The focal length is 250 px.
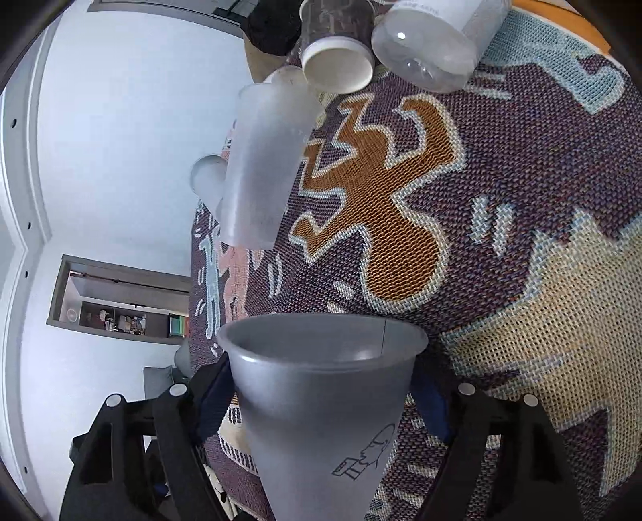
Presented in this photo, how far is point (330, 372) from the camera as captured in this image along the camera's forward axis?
65mm

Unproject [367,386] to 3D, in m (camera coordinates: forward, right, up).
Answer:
(0.068, 0.014, -0.034)

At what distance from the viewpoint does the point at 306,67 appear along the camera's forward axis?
0.154 meters

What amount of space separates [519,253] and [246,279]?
27.1 centimetres

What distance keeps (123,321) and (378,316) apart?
4175mm

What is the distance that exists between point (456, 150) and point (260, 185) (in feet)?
0.538

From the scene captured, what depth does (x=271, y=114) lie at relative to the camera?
18.1 centimetres

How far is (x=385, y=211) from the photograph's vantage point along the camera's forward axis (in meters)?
0.141

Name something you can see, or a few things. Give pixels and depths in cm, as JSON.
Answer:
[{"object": "cup", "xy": [321, 401], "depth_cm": 6.6}]

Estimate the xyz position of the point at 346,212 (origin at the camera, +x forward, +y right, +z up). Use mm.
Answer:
(163, 17, 42)

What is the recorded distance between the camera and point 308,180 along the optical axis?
0.215m

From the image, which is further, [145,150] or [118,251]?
[118,251]

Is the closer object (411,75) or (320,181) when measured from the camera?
(411,75)

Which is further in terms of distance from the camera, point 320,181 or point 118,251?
point 118,251

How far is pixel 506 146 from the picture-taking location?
0.083 metres

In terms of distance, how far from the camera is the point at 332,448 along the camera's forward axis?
0.069 metres

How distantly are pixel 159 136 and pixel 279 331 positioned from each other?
1888 mm

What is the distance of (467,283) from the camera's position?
0.320 feet
